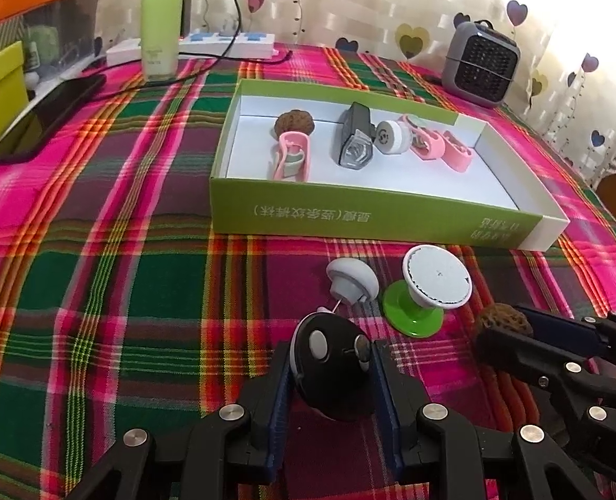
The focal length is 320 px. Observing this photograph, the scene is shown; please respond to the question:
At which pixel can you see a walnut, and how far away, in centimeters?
[294, 122], 22.2 centimeters

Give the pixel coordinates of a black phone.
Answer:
(42, 118)

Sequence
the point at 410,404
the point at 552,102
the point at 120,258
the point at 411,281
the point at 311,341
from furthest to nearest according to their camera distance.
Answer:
the point at 552,102, the point at 120,258, the point at 411,281, the point at 311,341, the point at 410,404

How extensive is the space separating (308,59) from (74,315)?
17.77 inches

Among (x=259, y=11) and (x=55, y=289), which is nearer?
(x=55, y=289)

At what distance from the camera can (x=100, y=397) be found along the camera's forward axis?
103 millimetres

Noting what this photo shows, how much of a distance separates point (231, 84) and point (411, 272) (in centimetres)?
29.2

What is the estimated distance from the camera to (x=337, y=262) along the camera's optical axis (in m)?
0.14

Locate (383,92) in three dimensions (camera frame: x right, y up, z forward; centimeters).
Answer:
(9.2, 19.9, 36.6)

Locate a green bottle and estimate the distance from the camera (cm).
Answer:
(161, 39), 27.8 cm

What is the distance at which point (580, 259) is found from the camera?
0.21 m

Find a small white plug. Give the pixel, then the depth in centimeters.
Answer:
(350, 281), 13.8 centimeters

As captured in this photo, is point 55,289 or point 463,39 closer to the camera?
point 55,289

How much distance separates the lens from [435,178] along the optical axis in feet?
0.79

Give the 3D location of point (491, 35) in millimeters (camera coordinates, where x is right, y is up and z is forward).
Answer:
(268, 332, 351)

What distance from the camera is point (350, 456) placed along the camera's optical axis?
0.10 metres

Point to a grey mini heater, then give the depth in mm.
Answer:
[481, 58], 380 mm

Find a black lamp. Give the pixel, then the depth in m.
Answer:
(357, 142), 0.210 m

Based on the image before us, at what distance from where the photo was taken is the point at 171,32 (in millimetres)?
281

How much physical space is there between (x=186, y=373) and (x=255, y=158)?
5.94 inches

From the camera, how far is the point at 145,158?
20.9 cm

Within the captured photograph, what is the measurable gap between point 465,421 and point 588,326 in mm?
106

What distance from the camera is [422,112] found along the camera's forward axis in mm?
268
